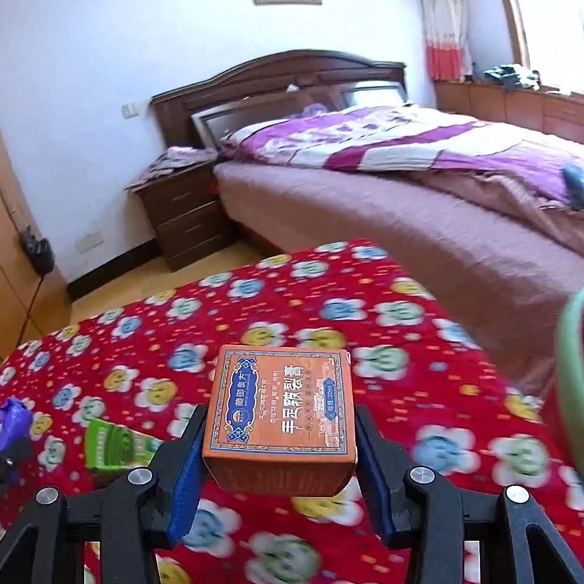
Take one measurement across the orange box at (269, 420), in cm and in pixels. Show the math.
Actual size ≈ 4.5 cm
Edge pixels: (206, 417), (353, 424)
Apparent size = sqrt((353 - 206)^2 + (424 - 417)^2) = 147 px
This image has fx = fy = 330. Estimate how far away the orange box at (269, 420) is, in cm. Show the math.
Distance = focal length * actual size / apparent size = 330 * 4.5 / 147 = 10.1 cm
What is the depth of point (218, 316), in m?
0.329
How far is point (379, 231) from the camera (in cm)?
74.5
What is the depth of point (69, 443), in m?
0.233
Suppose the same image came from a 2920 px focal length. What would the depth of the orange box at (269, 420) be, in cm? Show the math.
Distance = focal length * actual size / apparent size = 2920 * 4.5 / 147 = 89.4 cm
